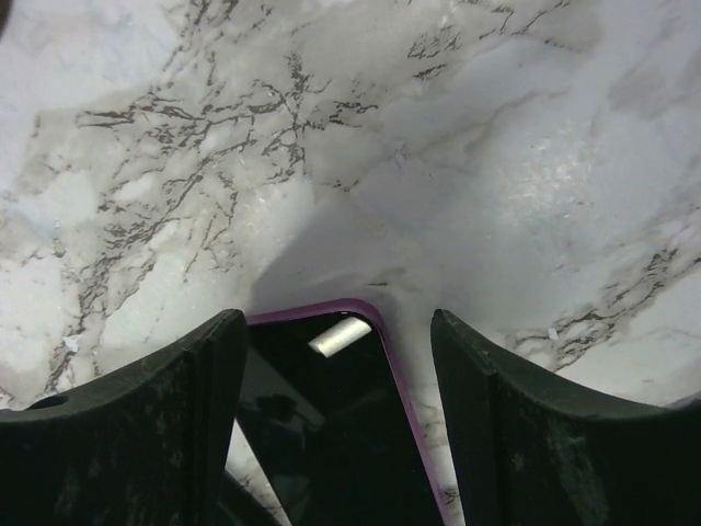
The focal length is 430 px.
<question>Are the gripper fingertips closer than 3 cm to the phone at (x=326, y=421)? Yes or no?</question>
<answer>no</answer>
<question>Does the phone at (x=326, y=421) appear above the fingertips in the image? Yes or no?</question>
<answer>no</answer>
